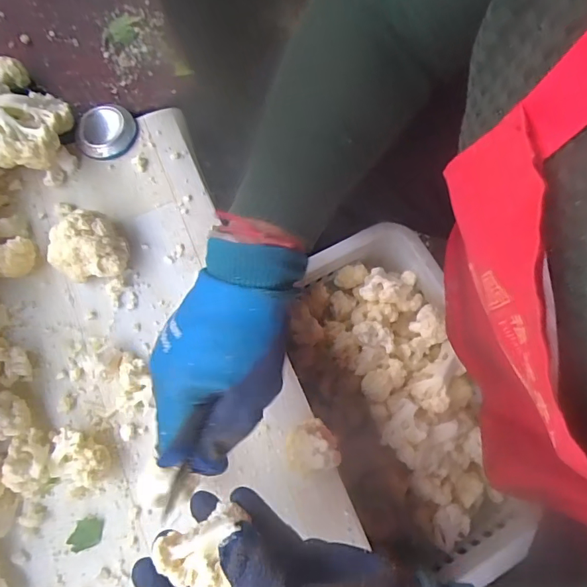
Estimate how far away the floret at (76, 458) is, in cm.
39.3
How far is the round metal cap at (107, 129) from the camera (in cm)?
49.4
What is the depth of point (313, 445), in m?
0.369
